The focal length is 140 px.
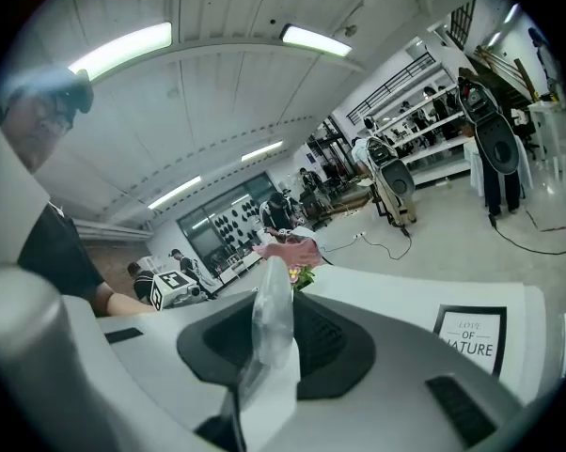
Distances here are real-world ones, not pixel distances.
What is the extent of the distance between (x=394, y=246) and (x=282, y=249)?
55.39 inches

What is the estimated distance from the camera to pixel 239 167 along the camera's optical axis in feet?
13.885

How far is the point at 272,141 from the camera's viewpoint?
144.57 inches

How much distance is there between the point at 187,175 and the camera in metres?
2.729

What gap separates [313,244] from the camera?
1811 mm

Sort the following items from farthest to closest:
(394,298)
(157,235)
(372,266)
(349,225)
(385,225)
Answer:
(157,235)
(349,225)
(385,225)
(372,266)
(394,298)

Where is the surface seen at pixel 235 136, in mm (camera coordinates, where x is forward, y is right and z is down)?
(2628, -1005, -1888)

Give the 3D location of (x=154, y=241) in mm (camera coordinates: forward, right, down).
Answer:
(3387, -3833, 488)

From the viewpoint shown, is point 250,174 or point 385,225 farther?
point 250,174

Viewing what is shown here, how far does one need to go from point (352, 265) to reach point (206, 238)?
4.135 m

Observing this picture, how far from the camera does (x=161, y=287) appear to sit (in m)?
0.215

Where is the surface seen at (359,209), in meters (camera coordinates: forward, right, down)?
(3.408, 1.986, -0.436)

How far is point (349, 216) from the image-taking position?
11.050ft

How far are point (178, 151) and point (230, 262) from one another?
3374mm

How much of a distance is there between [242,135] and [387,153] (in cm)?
279.0

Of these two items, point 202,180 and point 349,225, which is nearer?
point 349,225

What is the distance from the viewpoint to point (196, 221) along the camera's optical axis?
4.098 metres

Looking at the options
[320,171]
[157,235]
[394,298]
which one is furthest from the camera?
[320,171]

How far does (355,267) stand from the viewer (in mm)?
1680

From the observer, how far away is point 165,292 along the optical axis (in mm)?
206

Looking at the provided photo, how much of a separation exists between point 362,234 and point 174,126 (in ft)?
11.028

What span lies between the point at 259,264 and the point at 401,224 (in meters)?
3.804
